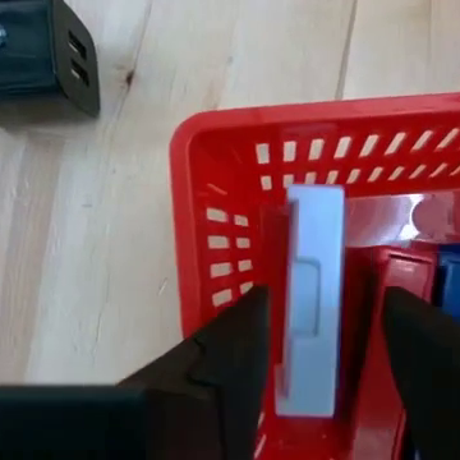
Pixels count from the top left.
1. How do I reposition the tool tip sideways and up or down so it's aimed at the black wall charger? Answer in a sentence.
Jog 90 mm left and 59 mm up.
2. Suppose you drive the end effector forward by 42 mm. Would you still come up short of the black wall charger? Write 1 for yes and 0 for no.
0
